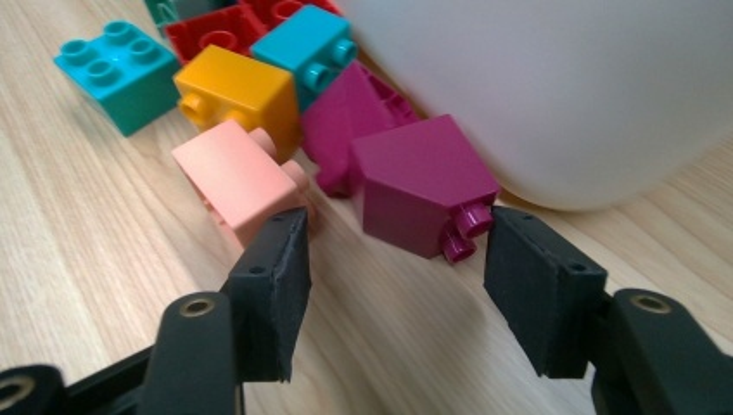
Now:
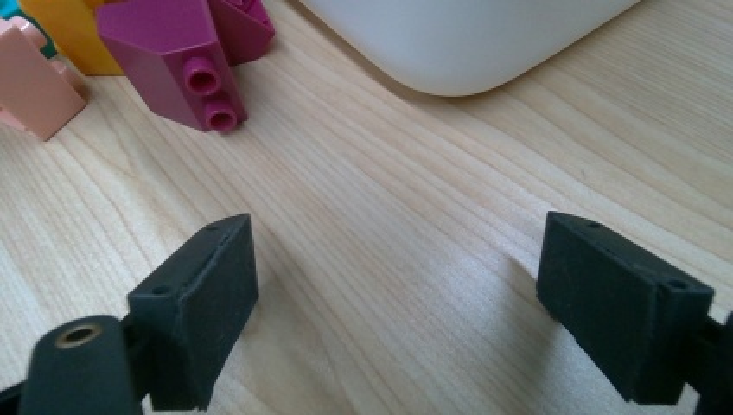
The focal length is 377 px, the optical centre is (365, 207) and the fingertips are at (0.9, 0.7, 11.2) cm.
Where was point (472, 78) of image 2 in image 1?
[588, 197]
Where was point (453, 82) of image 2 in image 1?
[570, 200]
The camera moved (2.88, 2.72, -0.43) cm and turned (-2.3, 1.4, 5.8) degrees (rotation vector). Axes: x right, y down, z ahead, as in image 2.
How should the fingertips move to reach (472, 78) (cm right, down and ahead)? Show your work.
Same point in image 1: (588, 197)
Lens distortion: small
Corrected for the turn = (588, 197) rotated by (2.3, -1.4, -5.8) degrees = (574, 160)
Shift in x = 574 - 472 = 102 px
Pixels from centre = 574 - 365 = 209 px
Depth = (focal length * move right - pixels from centre * move ahead) / shift = (377 * 2.88 - 209 * (-0.43)) / 102 = (1085.76 - (-89.87)) / 102 = 1175.63 / 102 = 11.5 cm
Right of the camera = (x - centre x) * depth / focal length = (472 - 365) * 11.5 / 377 = 3.3 cm
Down from the camera = (y - centre y) * depth / focal length = (78 - 207) * 11.5 / 377 = -3.9 cm
From the fingertips = (right, down, depth) - fingertips = (3.3, -3.9, 11.5) - (0.9, 0.7, 11.2) = (2.4, -4.6, 0.3) cm
Is that point where the fingertips would close? no
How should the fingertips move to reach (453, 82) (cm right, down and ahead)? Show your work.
Same point in image 1: (570, 200)
Lens distortion: small
Corrected for the turn = (570, 200) rotated by (2.3, -1.4, -5.8) degrees = (556, 165)
Shift in x = 556 - 453 = 103 px
Pixels from centre = 556 - 365 = 191 px
Depth = (focal length * move right - pixels from centre * move ahead) / shift = (377 * 2.88 - 191 * (-0.43)) / 103 = (1085.76 - (-82.13)) / 103 = 1167.89 / 103 = 11.3 cm
Right of the camera = (x - centre x) * depth / focal length = (453 - 365) * 11.3 / 377 = 2.6 cm
Down from the camera = (y - centre y) * depth / focal length = (82 - 207) * 11.3 / 377 = -3.7 cm
From the fingertips = (right, down, depth) - fingertips = (2.6, -3.7, 11.3) - (0.9, 0.7, 11.2) = (1.7, -4.4, 0.1) cm
Is that point where the fingertips would close? no
